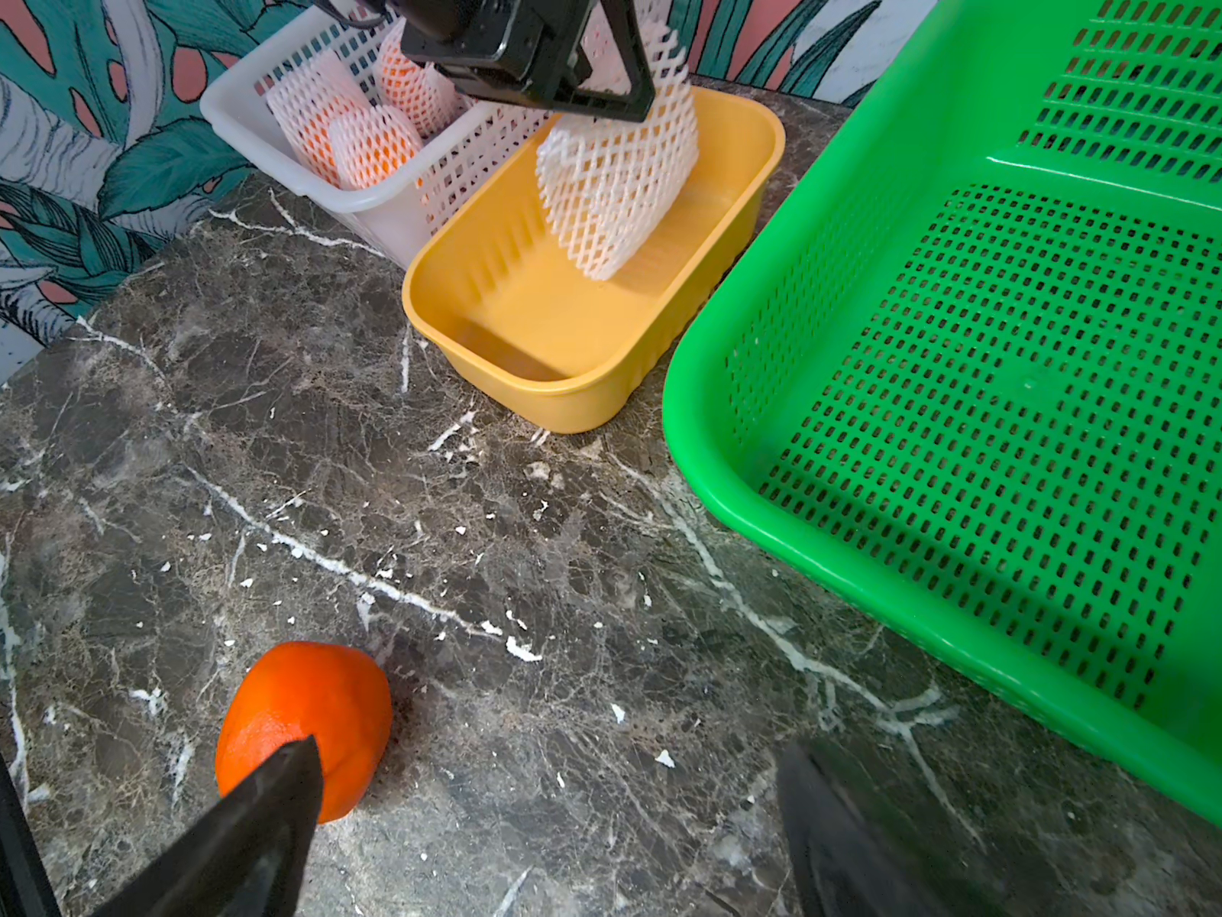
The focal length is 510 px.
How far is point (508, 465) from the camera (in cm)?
33.0
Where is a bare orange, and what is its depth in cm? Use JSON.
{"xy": [308, 714], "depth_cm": 22.0}
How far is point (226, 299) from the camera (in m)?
0.469
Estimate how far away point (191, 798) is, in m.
0.281
